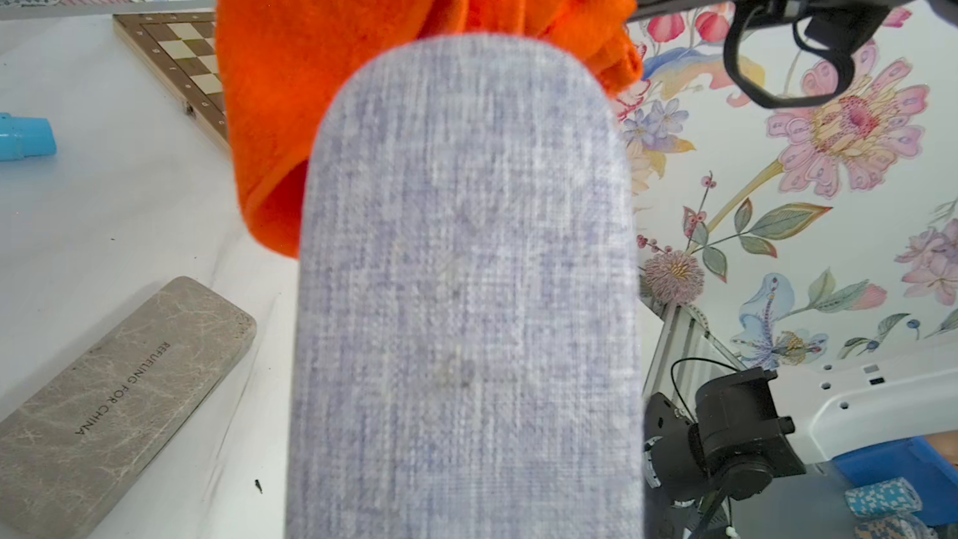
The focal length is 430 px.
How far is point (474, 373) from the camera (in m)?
0.067
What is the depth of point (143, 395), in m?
0.263
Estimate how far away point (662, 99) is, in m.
0.578
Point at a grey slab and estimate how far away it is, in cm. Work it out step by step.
Pixel: (50, 469)
Endpoints: (64, 369), (152, 457)
Size in pixels = √((152 − 64)² + (457 − 369)²) = 124 px
Actual size ≈ 7.0 cm
Depth = focal length × actual size / size in pixels = 430 × 7.0 / 124 = 24.3 cm
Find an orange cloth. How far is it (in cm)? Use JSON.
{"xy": [315, 7], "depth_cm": 11.6}
